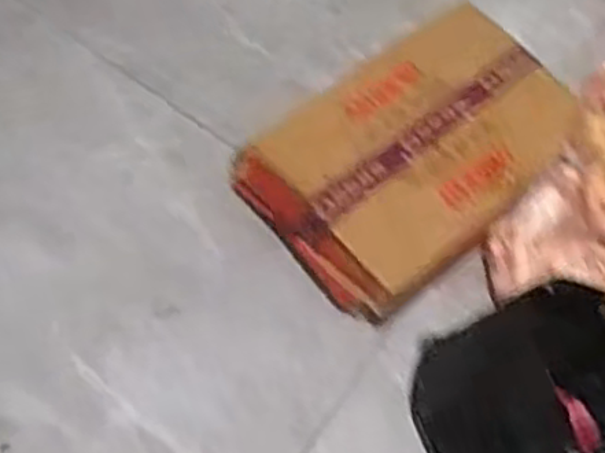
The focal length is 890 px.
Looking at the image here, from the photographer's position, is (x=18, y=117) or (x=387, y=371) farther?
(x=18, y=117)

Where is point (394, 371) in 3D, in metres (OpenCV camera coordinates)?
(0.156, 0.246, 1.518)

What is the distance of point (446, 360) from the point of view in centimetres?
149.8

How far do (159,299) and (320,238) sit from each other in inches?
12.13

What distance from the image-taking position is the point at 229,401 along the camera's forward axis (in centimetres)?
151.9

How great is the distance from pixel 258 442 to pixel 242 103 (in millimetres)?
683

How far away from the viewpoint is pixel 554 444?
1.41 m

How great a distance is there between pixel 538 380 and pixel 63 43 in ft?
3.65

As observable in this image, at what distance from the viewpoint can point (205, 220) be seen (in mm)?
1647

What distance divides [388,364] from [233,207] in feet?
1.32

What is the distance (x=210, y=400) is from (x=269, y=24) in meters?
0.80

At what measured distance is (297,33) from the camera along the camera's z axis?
183.8cm

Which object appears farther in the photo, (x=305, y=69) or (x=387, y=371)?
(x=305, y=69)

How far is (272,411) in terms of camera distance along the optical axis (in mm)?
1508

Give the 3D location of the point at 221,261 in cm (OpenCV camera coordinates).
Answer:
(-14.8, 6.4, 162.5)

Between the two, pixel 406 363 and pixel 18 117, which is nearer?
pixel 406 363

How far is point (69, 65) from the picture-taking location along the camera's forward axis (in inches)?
69.98

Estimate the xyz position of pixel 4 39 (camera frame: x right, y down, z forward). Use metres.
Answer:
(-0.608, -0.382, 1.814)

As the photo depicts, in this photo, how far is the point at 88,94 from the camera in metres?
1.75

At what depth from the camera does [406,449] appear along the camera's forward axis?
1.46 metres

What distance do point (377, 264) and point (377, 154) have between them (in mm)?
189
